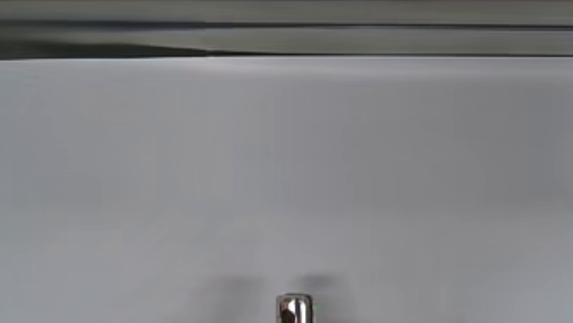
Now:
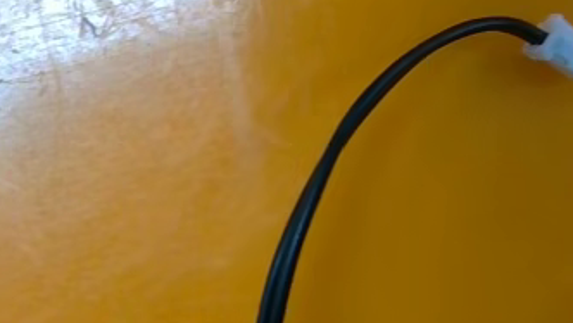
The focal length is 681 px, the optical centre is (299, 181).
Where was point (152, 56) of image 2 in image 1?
out of view
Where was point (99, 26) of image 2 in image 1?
out of view
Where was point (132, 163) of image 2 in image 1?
out of view
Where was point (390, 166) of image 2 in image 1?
out of view
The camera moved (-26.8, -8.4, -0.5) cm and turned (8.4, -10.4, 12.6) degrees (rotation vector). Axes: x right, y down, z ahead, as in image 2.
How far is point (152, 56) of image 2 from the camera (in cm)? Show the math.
In image 1: out of view, so can't triangulate
Depth by eye ≈ 9.2 cm
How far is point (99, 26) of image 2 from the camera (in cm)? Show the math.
In image 1: out of view, so can't triangulate
Depth by eye ≈ 9.2 cm
